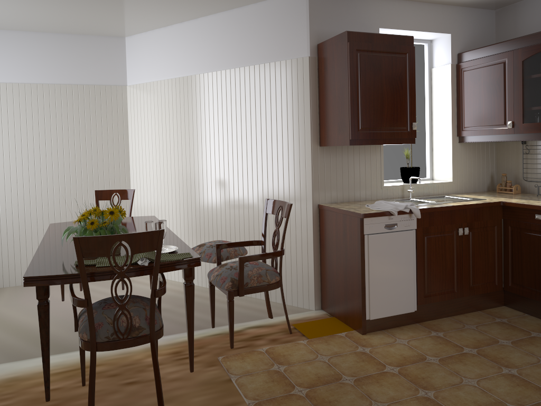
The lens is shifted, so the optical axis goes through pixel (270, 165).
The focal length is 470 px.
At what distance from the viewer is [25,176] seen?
4.52m

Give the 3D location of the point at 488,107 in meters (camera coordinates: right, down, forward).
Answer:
(1.75, -0.47, 3.75)

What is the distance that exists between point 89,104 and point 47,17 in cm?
95

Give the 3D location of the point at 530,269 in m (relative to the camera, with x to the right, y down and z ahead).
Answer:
(1.85, 0.74, 3.32)

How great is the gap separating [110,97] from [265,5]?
1.99 metres

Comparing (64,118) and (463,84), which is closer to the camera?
(463,84)

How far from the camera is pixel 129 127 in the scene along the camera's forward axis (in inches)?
191

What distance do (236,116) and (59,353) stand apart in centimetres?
218

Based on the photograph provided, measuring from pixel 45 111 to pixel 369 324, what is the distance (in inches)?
141

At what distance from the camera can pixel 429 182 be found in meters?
4.04

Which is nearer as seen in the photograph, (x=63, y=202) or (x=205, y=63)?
(x=205, y=63)

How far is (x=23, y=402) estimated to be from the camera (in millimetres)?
2385

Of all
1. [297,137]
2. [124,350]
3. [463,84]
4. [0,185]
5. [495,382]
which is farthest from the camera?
[0,185]

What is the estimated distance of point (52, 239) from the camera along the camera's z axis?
271cm

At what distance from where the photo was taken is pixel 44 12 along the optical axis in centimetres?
392

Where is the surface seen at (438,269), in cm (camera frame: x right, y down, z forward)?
(119, 73, 331)

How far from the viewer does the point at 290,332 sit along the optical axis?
2646 mm

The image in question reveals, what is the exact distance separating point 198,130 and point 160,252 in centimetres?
248

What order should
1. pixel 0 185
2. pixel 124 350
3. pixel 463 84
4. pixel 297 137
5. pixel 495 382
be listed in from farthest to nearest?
1. pixel 0 185
2. pixel 463 84
3. pixel 297 137
4. pixel 124 350
5. pixel 495 382

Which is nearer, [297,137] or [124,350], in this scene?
[124,350]

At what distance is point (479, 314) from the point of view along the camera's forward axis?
3400 millimetres

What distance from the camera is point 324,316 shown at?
3467 millimetres

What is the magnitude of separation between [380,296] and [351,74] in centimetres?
150
